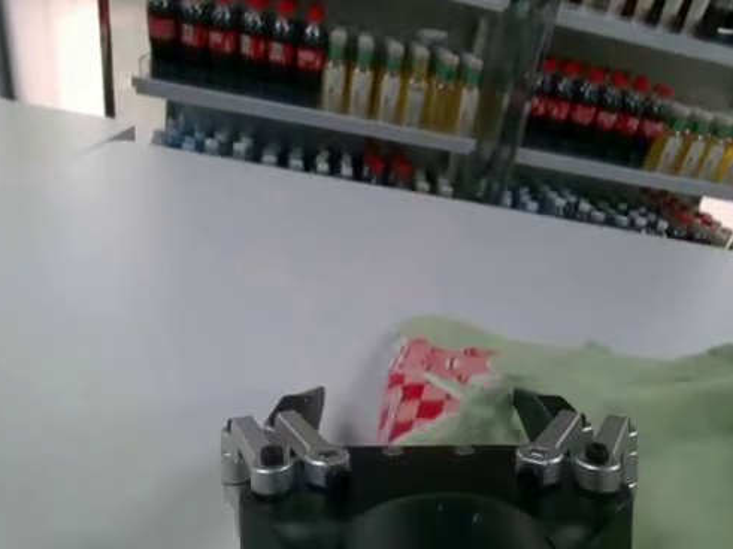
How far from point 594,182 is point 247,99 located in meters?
1.168

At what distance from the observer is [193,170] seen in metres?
0.508

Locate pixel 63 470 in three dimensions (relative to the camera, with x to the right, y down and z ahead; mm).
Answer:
(-122, 79, 200)

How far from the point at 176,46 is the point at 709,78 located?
1688 mm

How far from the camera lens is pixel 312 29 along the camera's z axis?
1242mm

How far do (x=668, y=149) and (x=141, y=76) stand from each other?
145.1cm

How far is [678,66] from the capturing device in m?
1.602

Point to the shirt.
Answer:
(656, 431)

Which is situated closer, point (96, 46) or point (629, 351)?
point (629, 351)

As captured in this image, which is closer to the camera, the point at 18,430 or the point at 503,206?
the point at 18,430

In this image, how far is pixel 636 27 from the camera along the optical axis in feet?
4.093

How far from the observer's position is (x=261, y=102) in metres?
1.278

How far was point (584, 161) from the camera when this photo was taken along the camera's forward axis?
1371mm

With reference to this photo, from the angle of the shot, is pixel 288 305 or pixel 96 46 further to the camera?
pixel 96 46

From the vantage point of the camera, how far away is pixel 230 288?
33.6cm

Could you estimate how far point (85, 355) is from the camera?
0.258 m

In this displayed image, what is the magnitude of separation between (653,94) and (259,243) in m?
1.381

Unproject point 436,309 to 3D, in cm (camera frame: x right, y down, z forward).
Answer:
(5.2, 2.6, 36.3)
